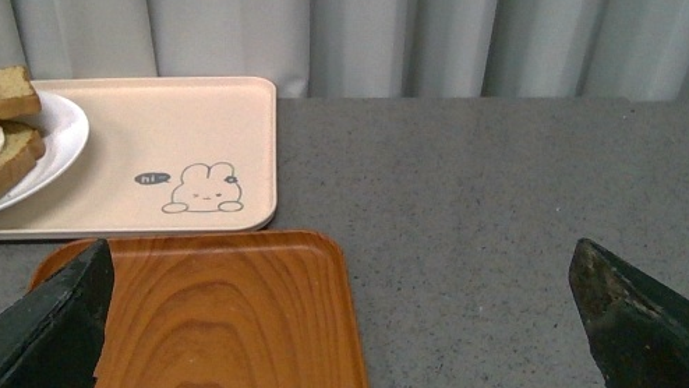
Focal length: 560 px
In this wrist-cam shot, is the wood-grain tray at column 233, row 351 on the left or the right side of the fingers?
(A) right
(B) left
(B) left
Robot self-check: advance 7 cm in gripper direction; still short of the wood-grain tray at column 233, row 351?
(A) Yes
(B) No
(A) Yes
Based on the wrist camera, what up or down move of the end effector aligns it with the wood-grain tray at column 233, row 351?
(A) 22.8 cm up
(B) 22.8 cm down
(B) 22.8 cm down
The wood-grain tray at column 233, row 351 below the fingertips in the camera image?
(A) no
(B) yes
(B) yes
